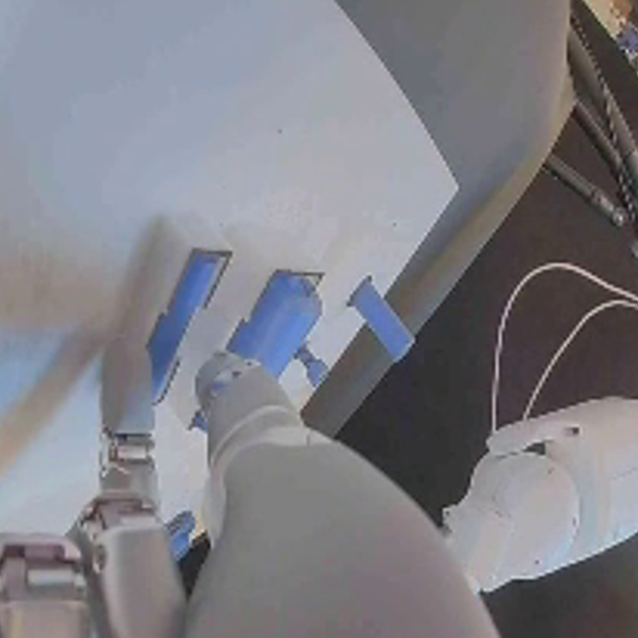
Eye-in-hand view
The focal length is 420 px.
how far between pixel 144,305 and pixel 94,178
(in millimeters) Roughly is fine. Leave out the unit. 39
Estimate the real-world distance between pixel 308,305 and pixel 326,243. (in millimeters) Roughly is fine. Leave out the unit. 60
Please verify whether the lens is less than 60 mm from pixel 308,305. no
Camera-to-pixel 326,243 range? (in millimeters) Roughly is fine. Leave out the unit. 208
Could you estimate how far pixel 267,38 is from the camera? (in millimeters) Roughly is fine. Leave out the unit. 106
Seen from the camera, which is farther off, pixel 261,236 or pixel 1,314? pixel 261,236
Which one is less deep in the scene, pixel 144,305 or pixel 94,178? pixel 94,178
So how far is pixel 267,38 from pixel 261,236? (in millimeters) Roughly is fine. Leave out the unit. 64
